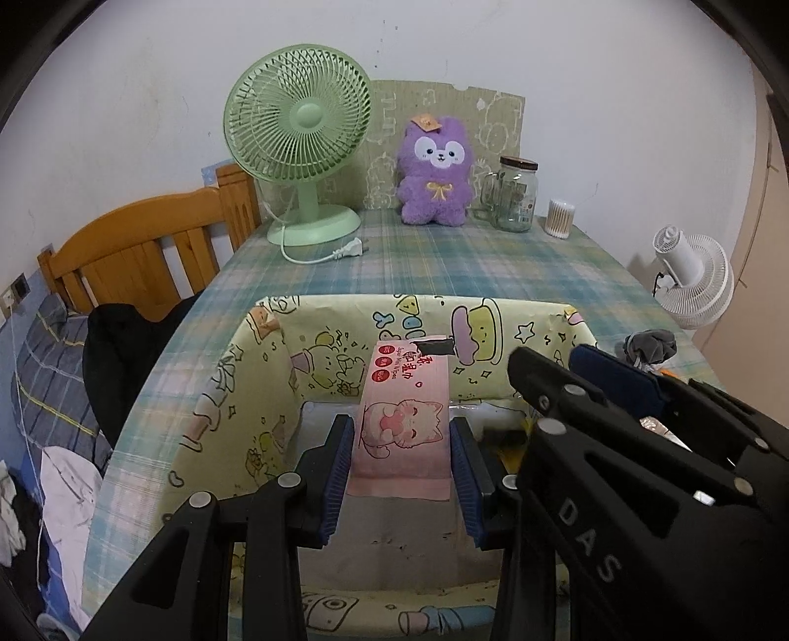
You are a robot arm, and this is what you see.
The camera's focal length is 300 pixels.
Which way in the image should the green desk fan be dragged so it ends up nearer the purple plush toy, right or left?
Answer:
right
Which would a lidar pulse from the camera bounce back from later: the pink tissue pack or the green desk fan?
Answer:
the green desk fan
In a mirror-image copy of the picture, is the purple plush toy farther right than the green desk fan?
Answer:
no
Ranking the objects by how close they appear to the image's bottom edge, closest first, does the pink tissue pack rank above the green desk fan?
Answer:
yes
